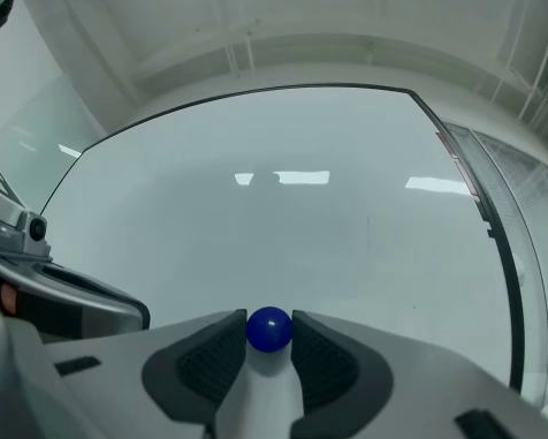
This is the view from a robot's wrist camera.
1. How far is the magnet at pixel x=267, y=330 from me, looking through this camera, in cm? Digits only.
9.6
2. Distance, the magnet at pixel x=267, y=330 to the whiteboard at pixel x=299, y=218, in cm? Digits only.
9.6
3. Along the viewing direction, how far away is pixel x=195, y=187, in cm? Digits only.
20.1
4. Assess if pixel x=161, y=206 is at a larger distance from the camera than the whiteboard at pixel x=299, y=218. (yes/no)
Yes
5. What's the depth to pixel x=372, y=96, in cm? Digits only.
26.4
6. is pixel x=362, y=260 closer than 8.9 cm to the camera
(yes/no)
No
